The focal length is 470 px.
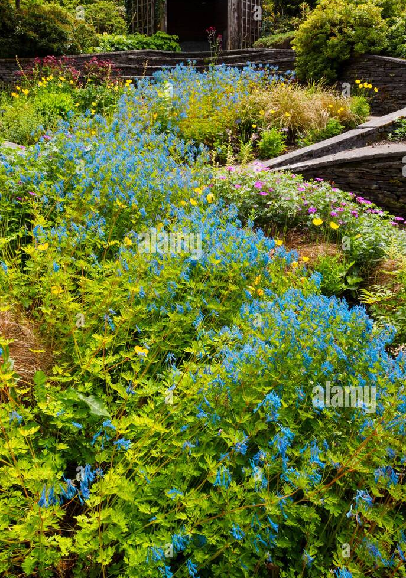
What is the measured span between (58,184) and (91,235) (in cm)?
57

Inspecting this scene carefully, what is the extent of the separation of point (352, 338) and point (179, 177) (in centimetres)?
261

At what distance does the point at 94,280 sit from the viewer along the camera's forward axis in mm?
2689

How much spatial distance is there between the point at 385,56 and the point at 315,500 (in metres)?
11.5

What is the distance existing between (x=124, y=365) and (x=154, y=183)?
6.05 ft

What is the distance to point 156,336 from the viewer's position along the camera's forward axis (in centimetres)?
250

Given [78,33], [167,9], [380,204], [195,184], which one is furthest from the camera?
[167,9]

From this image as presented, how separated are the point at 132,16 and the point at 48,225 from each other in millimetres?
15788

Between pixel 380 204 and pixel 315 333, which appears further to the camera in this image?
pixel 380 204

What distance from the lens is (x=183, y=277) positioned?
2.66m

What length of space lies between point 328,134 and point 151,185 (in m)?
5.46

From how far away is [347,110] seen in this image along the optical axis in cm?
875

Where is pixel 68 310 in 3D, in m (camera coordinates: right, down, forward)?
(-0.72, 0.12, 2.43)

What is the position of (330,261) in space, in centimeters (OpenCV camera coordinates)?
(106, -24, 396)

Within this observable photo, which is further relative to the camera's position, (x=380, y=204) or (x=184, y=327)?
(x=380, y=204)

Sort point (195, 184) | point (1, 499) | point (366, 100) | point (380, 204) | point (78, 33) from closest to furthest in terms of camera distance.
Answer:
1. point (1, 499)
2. point (195, 184)
3. point (380, 204)
4. point (366, 100)
5. point (78, 33)

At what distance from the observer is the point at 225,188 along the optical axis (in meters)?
5.09

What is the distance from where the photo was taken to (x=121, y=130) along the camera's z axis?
5.58 m

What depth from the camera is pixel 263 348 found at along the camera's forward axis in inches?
86.0

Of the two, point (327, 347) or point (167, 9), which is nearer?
point (327, 347)

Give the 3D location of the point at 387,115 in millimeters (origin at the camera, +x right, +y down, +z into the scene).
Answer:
(3421, -3247, 8824)

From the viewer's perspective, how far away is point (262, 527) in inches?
66.5

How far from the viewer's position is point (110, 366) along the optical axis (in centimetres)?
240
